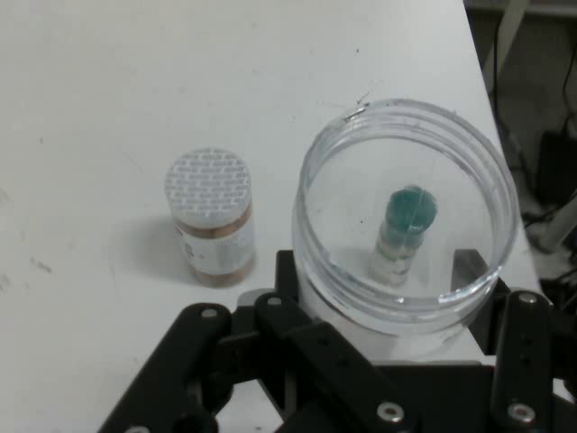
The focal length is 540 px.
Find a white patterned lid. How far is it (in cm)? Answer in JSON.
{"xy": [207, 182], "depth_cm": 40.2}
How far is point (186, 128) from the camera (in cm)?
57.9
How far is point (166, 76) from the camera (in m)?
0.62
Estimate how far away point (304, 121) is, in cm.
59.0
